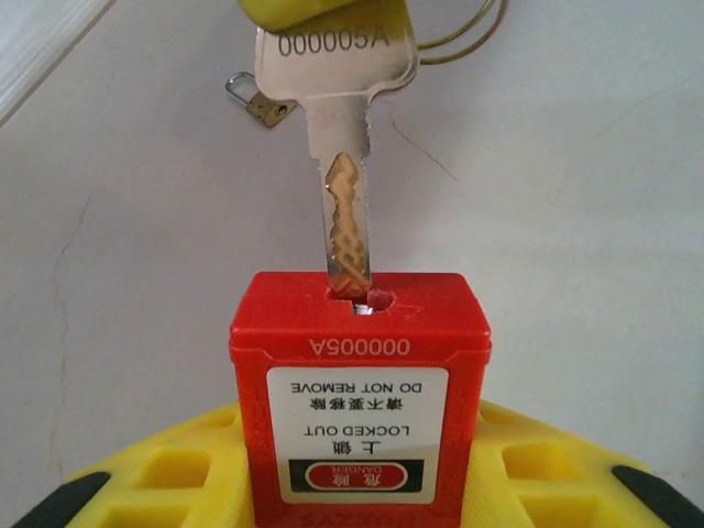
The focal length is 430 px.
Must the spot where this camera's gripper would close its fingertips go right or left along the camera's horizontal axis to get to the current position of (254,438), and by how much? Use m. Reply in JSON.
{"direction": "left", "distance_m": 0.018}

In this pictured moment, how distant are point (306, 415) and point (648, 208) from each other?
0.198 m

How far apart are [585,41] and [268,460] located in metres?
0.288

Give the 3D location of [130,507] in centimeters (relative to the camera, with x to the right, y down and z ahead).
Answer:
(-3.1, 3.4, 5.9)

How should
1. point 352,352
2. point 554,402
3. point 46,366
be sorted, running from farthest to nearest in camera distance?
point 46,366 → point 554,402 → point 352,352

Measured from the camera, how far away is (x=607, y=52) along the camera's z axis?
0.800ft

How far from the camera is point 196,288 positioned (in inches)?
10.29

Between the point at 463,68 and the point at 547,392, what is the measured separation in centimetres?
20.3

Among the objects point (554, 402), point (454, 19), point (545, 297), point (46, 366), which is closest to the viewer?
point (554, 402)

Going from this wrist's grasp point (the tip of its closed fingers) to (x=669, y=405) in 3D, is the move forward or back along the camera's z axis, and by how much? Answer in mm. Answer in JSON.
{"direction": "forward", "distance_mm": 66}

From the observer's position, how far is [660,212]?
0.193m

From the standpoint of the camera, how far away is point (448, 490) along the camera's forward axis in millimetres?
73

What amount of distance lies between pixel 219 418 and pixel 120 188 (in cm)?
30.8

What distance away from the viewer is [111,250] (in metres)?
0.303

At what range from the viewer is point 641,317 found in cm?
17.6

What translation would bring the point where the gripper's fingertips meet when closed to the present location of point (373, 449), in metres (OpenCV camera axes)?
(0.002, -0.005, -0.024)

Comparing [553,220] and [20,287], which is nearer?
[553,220]

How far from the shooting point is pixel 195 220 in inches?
11.38

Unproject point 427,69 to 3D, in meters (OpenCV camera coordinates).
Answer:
(0.049, -0.128, 0.284)

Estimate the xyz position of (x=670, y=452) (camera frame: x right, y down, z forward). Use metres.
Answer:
(0.114, 0.068, 0.153)

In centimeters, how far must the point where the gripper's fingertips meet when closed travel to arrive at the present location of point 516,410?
10.7

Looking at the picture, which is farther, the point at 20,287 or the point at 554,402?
the point at 20,287

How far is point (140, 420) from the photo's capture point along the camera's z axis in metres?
0.231

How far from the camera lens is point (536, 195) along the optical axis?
0.217 meters

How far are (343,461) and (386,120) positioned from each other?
9.43 inches

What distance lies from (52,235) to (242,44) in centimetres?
22.2
